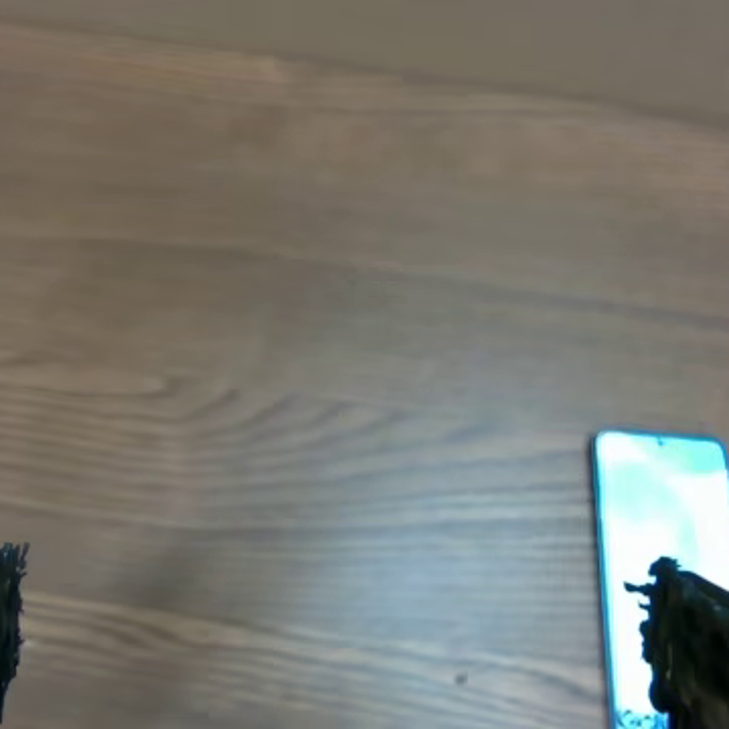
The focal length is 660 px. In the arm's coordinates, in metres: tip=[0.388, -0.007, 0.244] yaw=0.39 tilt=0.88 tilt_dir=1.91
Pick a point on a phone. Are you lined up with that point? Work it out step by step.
Phone: pixel (665, 474)
Where the gripper would land, going straight down: (304, 644)
Gap right in the image ≈ 0.194 m
Gap up in the image ≈ 0.087 m
Image right, in the arm's axes = (cos(yaw), sin(yaw)) = (cos(0.39), sin(0.39)) = (0.925, 0.380)
Image up, in the arm's axes = (-sin(yaw), cos(yaw)) = (-0.380, 0.925)
Move = gap right * image right + gap up * image up = 0.194 * (0.925, 0.380) + 0.087 * (-0.380, 0.925) = (0.146, 0.154) m
New position = tip + move = (0.388, -0.007) + (0.146, 0.154) = (0.534, 0.147) m
Length of the move = sqrt(0.146^2 + 0.154^2) = 0.212 m
Lined up (within 0.02 m)? 0.212 >= 0.02, so no
